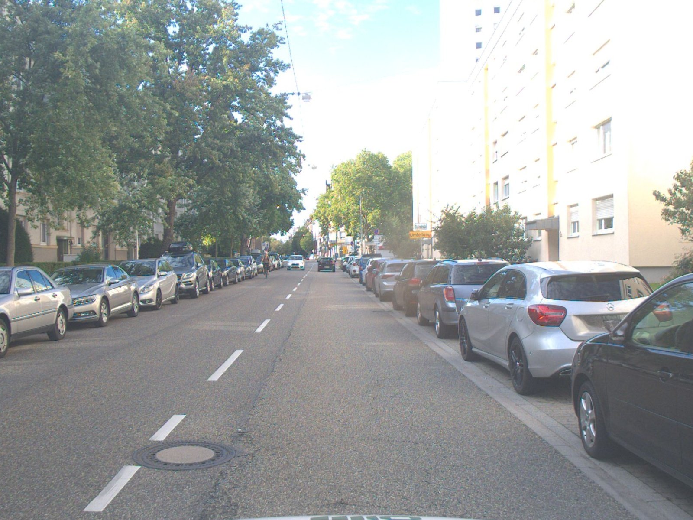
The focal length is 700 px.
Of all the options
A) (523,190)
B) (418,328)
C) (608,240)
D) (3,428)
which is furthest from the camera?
(523,190)

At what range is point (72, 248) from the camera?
166 feet

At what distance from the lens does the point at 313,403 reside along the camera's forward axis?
7.39 metres

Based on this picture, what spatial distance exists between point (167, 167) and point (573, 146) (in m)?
23.5

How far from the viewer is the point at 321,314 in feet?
63.6

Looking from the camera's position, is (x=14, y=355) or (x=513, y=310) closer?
(x=513, y=310)

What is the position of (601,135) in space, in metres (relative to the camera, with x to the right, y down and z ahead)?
(9.98, -4.63, 27.61)

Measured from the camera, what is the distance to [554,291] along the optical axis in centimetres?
793

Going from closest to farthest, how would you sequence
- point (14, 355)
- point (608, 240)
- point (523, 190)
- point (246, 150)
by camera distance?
1. point (14, 355)
2. point (608, 240)
3. point (523, 190)
4. point (246, 150)

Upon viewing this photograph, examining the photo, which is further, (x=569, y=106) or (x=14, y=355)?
(x=569, y=106)

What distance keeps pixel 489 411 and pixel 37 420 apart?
431 cm

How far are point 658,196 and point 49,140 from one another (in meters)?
20.6

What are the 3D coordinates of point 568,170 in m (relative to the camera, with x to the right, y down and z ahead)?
(9.97, -3.83, 31.69)

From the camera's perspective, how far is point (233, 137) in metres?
51.0

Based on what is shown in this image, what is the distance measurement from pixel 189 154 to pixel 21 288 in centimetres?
3163

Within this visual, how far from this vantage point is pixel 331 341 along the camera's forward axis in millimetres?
13139

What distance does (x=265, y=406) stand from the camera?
7182 millimetres

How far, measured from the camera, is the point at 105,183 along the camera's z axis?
23383mm

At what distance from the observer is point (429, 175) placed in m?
72.6

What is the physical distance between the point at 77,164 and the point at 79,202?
46.1 inches

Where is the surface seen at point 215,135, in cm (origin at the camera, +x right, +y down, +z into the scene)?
(-948, -853, 5024)

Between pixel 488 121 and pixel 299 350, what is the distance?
44572 mm
